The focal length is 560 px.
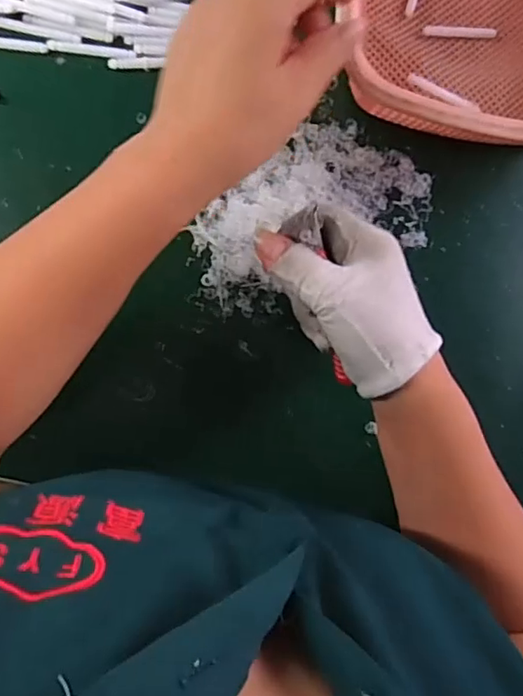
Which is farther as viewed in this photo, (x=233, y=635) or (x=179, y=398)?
(x=179, y=398)

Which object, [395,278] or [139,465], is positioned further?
[139,465]

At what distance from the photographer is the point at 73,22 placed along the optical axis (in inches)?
15.41

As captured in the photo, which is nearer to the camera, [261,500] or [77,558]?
[77,558]

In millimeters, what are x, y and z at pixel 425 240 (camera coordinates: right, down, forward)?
(122, -80, 410)

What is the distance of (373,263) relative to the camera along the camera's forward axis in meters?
0.301

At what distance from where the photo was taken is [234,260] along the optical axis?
39.2 centimetres

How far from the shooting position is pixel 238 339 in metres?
0.399

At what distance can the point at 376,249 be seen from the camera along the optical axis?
0.996ft

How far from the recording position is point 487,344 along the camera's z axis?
1.397 ft

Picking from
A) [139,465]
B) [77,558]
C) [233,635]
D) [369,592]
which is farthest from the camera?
[139,465]

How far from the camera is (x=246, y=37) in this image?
0.849ft

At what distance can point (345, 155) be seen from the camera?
15.88 inches

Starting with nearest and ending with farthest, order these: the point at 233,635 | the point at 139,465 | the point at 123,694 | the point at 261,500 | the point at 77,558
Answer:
the point at 123,694 < the point at 233,635 < the point at 77,558 < the point at 261,500 < the point at 139,465

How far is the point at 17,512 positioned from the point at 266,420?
19.8cm

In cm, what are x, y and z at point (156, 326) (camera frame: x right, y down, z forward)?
(-7.2, -1.5, 39.3)

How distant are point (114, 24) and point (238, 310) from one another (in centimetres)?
21.5

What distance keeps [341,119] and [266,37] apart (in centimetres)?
16.5

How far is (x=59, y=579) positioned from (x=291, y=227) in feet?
0.696

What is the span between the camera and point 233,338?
0.399 meters

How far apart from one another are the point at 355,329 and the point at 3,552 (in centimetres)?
18.7

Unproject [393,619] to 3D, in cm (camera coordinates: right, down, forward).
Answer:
(5.5, 11.1, 22.7)

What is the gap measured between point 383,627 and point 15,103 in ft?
1.286
